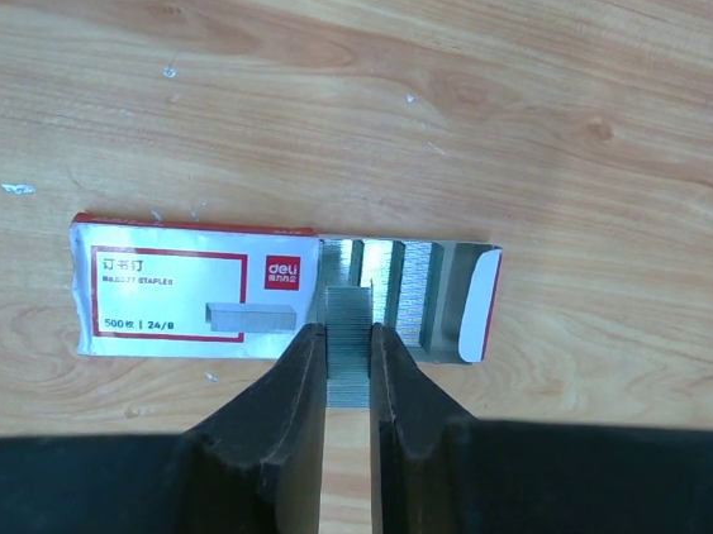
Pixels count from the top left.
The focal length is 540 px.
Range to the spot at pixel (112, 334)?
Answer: 15.4 centimetres.
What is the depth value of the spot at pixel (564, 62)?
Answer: 16.9 centimetres.
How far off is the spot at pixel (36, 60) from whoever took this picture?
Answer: 14.4 centimetres.
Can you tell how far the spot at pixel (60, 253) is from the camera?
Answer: 15.6 centimetres.
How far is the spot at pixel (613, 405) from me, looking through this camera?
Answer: 20.2 centimetres.
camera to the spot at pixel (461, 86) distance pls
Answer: 16.5 centimetres.
